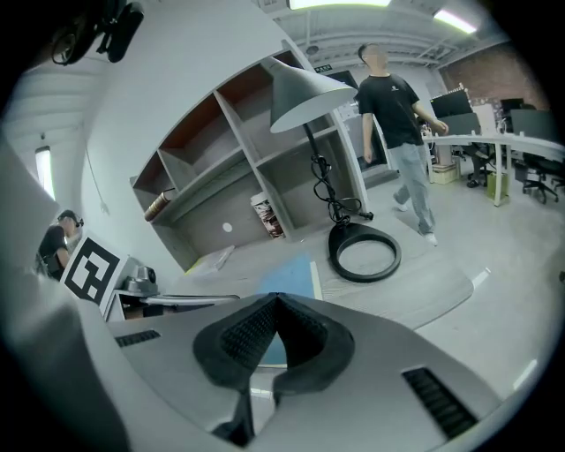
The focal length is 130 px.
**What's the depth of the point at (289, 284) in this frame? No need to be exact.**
11 inches.

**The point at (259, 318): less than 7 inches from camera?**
Yep.

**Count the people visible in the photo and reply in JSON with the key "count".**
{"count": 2}

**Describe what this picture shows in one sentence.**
A wide-angle view from a gripper shows a desk with shelves, a lamp and a blue flat item, with people and more desks in the office-like room around it.

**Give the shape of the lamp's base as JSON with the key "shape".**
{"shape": "ring"}

